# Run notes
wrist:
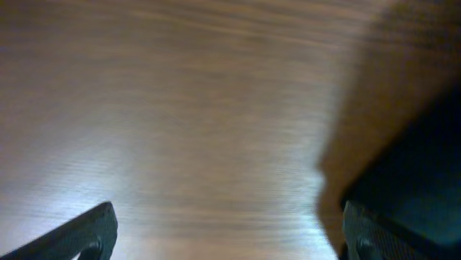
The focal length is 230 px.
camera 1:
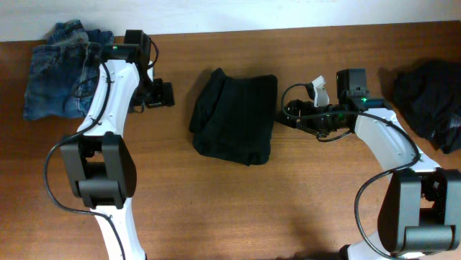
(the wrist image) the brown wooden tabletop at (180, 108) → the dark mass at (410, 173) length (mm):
187
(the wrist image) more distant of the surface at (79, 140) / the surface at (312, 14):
surface at (79, 140)
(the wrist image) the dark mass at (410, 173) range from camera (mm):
184
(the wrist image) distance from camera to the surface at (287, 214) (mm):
198
